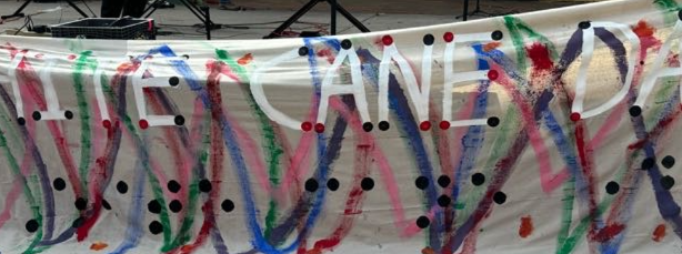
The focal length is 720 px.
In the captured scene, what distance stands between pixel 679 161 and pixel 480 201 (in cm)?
92

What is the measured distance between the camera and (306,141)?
11.1ft

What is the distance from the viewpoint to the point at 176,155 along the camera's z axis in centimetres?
348

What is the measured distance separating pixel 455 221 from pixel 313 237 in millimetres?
676

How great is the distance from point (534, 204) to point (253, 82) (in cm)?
142

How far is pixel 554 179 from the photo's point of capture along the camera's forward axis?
10.9 ft

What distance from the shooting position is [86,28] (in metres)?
4.07

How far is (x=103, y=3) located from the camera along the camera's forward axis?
5.18 meters

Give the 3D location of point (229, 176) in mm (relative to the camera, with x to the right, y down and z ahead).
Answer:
(-532, 238, 3450)

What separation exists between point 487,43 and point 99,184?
78.8 inches

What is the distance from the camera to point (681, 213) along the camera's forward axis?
10.9 ft

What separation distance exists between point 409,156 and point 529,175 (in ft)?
1.84

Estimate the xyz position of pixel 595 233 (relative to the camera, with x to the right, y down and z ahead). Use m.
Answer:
(1.18, 0.49, 3.34)

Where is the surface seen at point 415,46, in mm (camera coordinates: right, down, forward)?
(347, -375, 3336)

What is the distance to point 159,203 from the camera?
3537mm

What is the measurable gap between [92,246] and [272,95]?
3.84ft

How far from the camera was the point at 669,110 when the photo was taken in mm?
3230

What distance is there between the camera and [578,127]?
129 inches
